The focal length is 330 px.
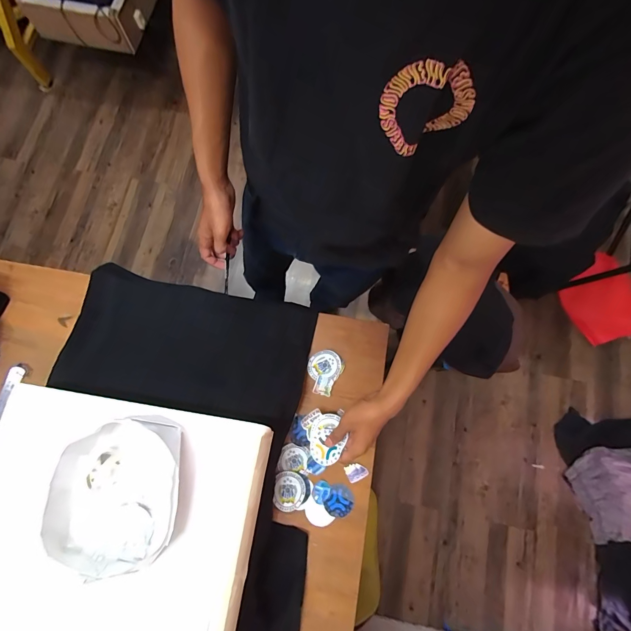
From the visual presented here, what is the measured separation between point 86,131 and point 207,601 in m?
2.204

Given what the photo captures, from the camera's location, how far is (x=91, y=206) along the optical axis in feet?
5.385

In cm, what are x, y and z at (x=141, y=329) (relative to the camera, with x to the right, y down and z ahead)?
(-35.1, 2.8, 65.7)

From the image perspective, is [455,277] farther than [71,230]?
No

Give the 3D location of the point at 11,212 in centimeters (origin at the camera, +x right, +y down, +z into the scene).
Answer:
(-151.1, -51.2, 161.6)

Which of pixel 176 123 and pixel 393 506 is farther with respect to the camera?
pixel 176 123

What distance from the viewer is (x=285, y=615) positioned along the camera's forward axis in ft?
1.822

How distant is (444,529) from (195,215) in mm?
1801

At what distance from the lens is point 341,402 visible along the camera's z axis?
65.3 cm

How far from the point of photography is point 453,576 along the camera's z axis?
130.2 cm

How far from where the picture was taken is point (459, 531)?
1.327m

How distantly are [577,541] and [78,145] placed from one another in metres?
2.999

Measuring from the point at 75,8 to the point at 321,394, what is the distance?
210.6 centimetres

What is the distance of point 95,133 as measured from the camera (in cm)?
175.9

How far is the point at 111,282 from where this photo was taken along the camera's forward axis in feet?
2.270

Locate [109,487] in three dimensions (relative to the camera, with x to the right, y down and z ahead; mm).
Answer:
(-282, 236, 446)

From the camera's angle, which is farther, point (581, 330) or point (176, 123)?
point (176, 123)

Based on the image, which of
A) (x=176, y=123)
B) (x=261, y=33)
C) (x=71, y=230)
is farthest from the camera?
(x=176, y=123)

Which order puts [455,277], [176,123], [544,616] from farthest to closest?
[176,123], [544,616], [455,277]

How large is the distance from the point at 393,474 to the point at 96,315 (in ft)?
4.150

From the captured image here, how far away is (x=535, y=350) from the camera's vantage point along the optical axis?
1467 mm

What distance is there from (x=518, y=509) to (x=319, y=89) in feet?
5.498

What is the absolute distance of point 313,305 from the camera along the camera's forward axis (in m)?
1.402
